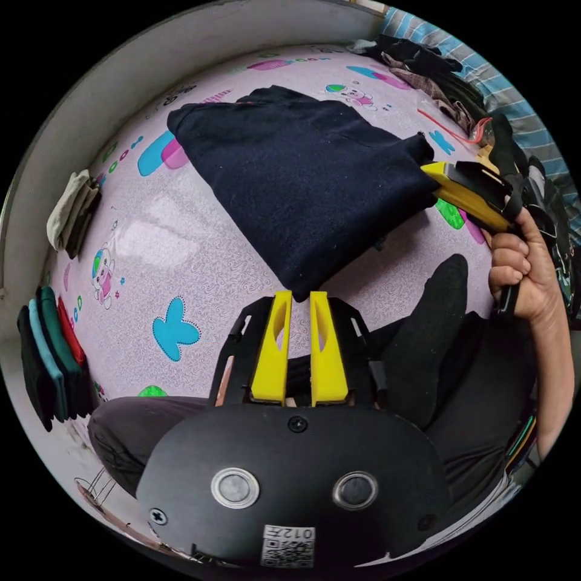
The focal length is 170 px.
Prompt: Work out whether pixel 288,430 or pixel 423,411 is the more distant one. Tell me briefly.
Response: It would be pixel 423,411.

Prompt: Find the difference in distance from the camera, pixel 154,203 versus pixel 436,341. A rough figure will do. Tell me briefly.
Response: by 0.09 m

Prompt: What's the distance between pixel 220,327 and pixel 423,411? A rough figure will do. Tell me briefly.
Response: 0.30 m or so.

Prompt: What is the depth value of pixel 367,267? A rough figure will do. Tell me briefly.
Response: Maybe 0.22 m.

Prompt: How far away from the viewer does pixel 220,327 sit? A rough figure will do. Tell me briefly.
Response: Looks like 0.23 m.

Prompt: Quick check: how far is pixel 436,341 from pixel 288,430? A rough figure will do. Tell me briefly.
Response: It comes to 0.18 m.

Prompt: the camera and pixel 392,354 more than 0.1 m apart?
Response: Yep

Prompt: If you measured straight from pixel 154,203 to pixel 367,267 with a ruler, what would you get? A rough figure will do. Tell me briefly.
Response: About 0.40 m apart.

